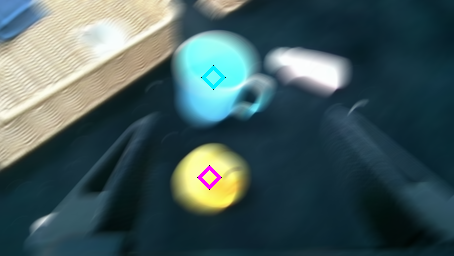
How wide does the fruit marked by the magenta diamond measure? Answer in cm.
7.0 cm
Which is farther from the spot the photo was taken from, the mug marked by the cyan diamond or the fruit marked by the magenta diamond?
The mug lies farther out.
